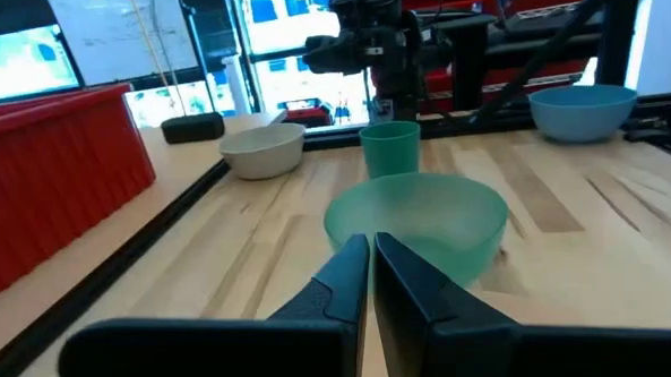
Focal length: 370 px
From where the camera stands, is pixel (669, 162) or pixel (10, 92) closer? Pixel (669, 162)
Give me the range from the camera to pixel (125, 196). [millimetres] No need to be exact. 671mm
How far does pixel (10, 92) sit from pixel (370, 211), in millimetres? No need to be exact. 3059mm
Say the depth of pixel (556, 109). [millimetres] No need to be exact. 584mm
